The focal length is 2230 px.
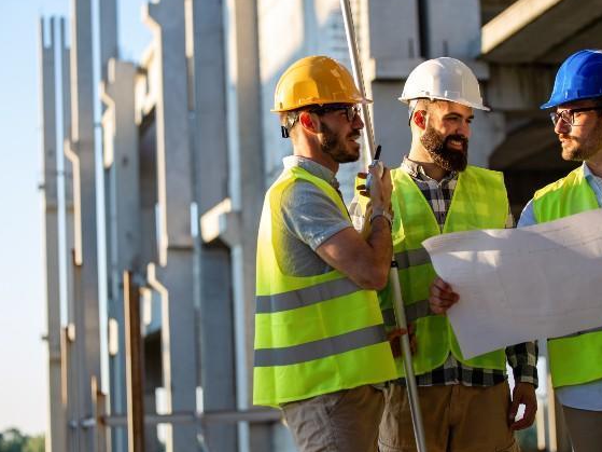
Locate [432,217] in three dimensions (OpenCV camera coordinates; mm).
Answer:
(496, -33, 8411)

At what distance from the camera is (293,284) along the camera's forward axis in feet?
24.7

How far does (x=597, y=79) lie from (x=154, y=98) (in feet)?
98.6

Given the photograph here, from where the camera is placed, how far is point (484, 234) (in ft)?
24.9

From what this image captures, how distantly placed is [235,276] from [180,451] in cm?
385

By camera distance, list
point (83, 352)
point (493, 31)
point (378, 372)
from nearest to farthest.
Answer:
1. point (378, 372)
2. point (493, 31)
3. point (83, 352)

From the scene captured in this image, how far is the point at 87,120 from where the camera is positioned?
40.1m

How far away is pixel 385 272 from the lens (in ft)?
24.3

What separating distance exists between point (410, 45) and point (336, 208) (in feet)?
36.3

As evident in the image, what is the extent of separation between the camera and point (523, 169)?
3100cm

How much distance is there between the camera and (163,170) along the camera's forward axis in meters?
29.1

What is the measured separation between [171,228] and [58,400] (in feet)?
57.9

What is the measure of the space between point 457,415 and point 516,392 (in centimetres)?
34

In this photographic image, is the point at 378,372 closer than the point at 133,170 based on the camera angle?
Yes

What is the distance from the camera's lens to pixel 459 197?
8494mm

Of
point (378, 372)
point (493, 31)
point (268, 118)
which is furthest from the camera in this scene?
point (268, 118)

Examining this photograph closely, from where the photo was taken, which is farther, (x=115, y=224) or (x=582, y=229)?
(x=115, y=224)

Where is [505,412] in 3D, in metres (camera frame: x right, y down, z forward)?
(0.77, 0.70, 8.39)

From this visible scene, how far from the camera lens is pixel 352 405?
7.39m

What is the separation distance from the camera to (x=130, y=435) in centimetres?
2149

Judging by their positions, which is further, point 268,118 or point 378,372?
point 268,118

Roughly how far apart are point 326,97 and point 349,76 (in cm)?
32

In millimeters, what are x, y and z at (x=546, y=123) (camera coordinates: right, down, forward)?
(2632, -1097, 23860)
